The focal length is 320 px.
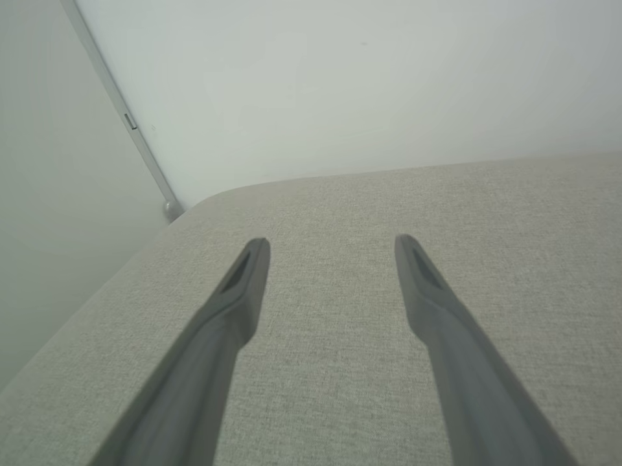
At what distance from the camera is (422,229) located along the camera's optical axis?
301 millimetres

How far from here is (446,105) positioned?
0.54 m

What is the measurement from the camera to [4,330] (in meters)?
0.55

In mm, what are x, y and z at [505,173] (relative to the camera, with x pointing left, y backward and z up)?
(-240, -362, 73)

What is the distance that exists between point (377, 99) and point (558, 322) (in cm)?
50.2

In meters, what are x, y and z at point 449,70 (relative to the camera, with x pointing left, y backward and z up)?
(-0.239, -0.512, 0.283)

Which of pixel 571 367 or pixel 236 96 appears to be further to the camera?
pixel 236 96

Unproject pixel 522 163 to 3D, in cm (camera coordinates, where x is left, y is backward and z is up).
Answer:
(-27.6, -37.9, 9.1)

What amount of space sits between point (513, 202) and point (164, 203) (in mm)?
806

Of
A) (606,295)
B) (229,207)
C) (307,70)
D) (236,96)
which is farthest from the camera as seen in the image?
(236,96)

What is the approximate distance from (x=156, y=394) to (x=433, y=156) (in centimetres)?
63.2

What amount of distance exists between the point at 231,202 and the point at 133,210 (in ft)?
1.33

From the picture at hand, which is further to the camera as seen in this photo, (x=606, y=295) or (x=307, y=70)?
(x=307, y=70)

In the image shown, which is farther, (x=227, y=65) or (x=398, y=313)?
(x=227, y=65)

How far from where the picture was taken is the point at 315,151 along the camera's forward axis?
680 millimetres

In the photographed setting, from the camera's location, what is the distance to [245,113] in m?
0.68

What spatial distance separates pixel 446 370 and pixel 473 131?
1.979ft

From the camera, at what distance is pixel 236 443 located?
193 millimetres

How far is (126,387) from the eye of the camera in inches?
9.80

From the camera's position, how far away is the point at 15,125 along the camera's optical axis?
561mm

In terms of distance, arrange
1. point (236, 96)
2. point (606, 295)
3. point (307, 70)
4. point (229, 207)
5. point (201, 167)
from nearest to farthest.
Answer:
point (606, 295)
point (229, 207)
point (307, 70)
point (236, 96)
point (201, 167)

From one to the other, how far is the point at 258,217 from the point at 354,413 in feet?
0.92

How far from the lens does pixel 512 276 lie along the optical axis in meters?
0.23
